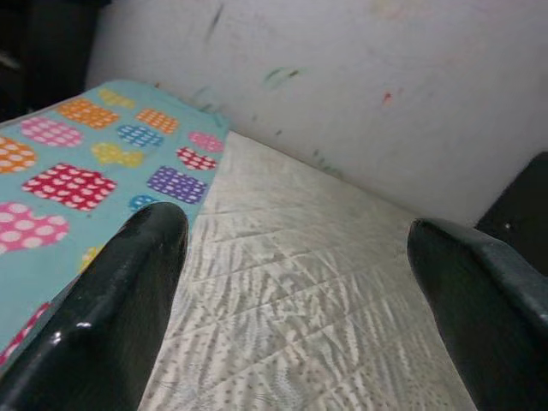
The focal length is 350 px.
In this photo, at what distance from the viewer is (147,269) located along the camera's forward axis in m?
0.07

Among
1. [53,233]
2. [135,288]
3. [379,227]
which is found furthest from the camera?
[379,227]

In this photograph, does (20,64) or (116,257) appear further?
(20,64)

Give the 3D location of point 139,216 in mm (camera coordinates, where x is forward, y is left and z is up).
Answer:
(86, 34, -3)

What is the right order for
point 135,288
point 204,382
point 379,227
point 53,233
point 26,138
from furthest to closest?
point 379,227 > point 26,138 > point 53,233 > point 204,382 > point 135,288

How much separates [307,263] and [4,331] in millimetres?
564

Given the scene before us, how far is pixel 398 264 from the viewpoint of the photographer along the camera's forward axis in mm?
1030

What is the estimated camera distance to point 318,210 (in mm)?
1086

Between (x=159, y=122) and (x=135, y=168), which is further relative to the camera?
(x=159, y=122)

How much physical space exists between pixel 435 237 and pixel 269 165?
113.5cm

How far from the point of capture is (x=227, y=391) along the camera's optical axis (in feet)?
1.52

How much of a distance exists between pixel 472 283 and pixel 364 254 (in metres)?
0.94

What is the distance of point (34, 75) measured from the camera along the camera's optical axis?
39.57 inches

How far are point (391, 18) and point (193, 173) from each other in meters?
0.89

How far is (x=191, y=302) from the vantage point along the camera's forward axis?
561 mm

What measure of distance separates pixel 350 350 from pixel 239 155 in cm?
73.1

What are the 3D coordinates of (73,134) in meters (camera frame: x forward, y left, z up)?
(0.800, 0.475, 0.165)

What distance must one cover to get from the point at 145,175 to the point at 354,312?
21.84 inches

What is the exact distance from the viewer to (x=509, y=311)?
61mm

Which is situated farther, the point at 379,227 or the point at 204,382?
the point at 379,227

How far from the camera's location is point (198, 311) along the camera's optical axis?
1.812 ft

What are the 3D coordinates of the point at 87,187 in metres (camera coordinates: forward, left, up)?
(0.675, 0.372, 0.035)

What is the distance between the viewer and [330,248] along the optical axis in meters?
0.92
